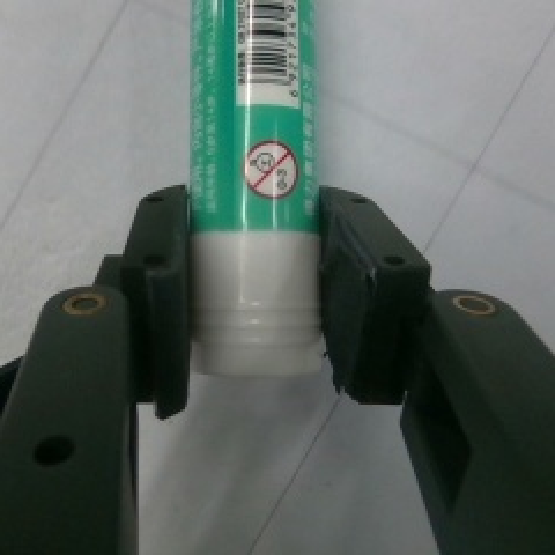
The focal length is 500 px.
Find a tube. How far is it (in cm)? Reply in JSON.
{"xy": [250, 174], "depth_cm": 8.1}
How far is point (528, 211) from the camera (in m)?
0.110
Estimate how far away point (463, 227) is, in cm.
11.2
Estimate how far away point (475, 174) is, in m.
0.111
